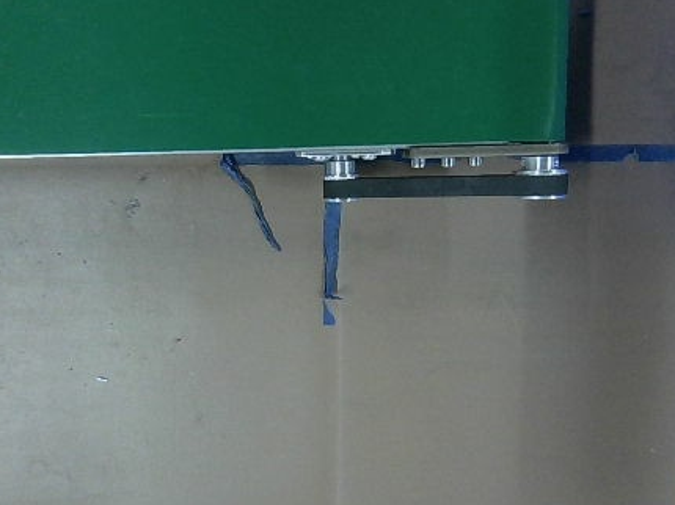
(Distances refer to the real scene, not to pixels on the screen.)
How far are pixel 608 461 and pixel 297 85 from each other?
311 millimetres

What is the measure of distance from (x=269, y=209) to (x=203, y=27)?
0.384 feet

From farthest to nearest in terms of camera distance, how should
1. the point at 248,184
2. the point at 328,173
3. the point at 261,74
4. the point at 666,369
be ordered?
the point at 666,369
the point at 248,184
the point at 328,173
the point at 261,74

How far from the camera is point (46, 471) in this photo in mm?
448

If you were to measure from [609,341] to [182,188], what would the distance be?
11.00 inches

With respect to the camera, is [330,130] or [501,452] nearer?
[330,130]

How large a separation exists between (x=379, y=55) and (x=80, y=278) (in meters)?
0.22

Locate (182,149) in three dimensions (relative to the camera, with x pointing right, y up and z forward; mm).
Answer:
(-77, 51, 363)

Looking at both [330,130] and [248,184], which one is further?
[248,184]

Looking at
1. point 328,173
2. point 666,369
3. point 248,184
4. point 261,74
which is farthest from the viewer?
point 666,369

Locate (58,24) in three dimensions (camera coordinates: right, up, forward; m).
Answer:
(-0.134, 0.109, 0.353)

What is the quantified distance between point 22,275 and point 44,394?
2.96 inches

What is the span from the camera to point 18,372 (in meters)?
0.44

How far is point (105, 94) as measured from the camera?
0.36 metres

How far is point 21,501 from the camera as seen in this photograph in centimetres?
45.0

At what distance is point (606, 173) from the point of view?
447 mm

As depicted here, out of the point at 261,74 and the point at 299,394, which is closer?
the point at 261,74

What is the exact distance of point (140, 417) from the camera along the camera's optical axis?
44.8 cm

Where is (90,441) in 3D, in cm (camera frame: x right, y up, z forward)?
(-15.5, -11.8, 44.8)

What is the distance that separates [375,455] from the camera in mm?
460

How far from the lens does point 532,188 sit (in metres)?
0.37

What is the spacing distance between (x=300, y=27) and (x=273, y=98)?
0.04 metres

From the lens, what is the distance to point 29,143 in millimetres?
358
